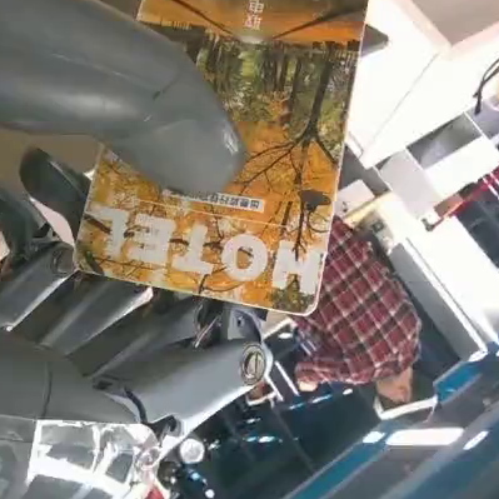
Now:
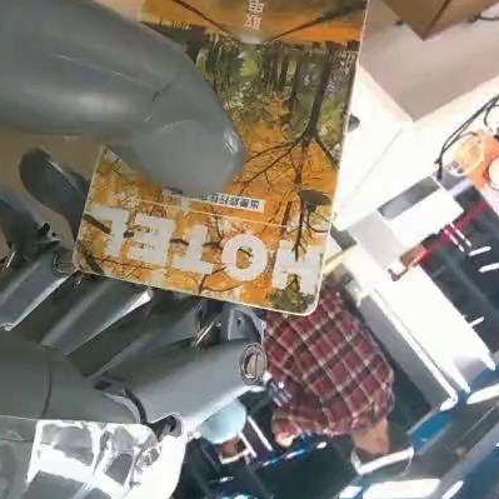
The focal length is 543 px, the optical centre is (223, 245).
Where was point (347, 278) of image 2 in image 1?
[378, 226]
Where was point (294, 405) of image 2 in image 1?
[318, 356]
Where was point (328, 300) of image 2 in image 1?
[355, 249]
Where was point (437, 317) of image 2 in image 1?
[470, 268]
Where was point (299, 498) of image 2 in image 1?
[323, 441]
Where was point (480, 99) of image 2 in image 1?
out of view
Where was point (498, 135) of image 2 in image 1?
out of view
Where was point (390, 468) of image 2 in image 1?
[413, 416]
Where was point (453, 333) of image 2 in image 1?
[486, 286]
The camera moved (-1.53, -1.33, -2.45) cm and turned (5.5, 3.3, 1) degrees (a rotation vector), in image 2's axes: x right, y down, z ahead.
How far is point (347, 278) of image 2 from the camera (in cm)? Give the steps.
In image 1: (378, 226)
Lens distortion: small
Without the rotation = (378, 226) rotated by (-5.5, -3.3, -1) degrees = (345, 276)
Disparity in x = 345 - 347 = -2 px, too small to triangulate
Estimated depth ~ 312.0 cm
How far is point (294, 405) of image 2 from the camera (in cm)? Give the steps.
In image 1: (318, 356)
Lens distortion: small
Without the rotation = (318, 356) rotated by (-5.5, -3.3, -1) degrees = (290, 409)
Disparity in x = 290 - 294 = -4 px, too small to triangulate
Estimated depth ~ 212.9 cm
